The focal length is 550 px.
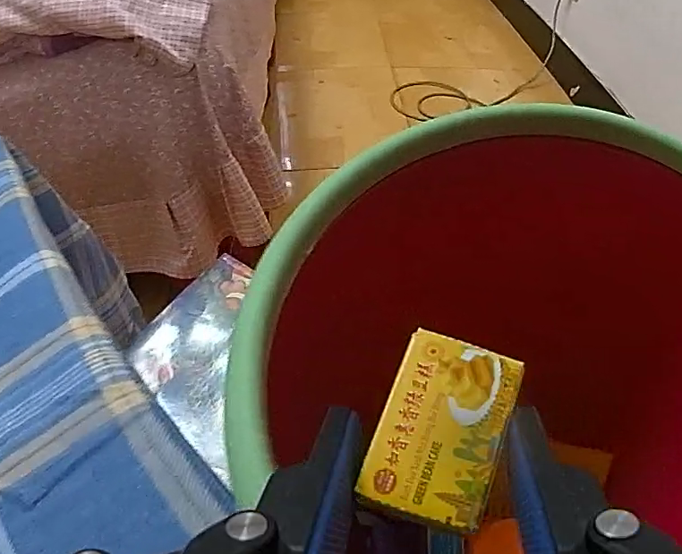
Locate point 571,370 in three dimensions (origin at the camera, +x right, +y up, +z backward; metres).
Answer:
(0.138, -0.057, -0.310)

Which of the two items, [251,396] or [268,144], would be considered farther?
[268,144]

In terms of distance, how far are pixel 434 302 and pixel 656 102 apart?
1.076 m

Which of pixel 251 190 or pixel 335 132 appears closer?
pixel 251 190

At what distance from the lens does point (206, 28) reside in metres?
0.639

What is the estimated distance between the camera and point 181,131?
2.211ft

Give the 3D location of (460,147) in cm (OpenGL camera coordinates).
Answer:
(4.7, 5.3, -21.5)

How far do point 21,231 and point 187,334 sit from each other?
0.246 meters

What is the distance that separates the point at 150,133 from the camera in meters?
0.666

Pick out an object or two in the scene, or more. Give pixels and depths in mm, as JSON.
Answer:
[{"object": "pink bed", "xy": [27, 20], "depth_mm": 563}, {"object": "yellow green-bean-cake box", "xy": [441, 441], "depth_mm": 111}]

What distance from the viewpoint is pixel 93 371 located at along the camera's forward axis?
0.583 ft

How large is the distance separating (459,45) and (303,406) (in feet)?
5.691

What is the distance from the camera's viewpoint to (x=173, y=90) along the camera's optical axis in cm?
64.1

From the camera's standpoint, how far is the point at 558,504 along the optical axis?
0.260 feet

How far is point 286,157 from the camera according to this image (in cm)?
123.5

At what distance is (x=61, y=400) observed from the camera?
17.0cm

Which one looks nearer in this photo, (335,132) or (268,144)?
(268,144)

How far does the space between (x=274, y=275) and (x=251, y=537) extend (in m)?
0.098
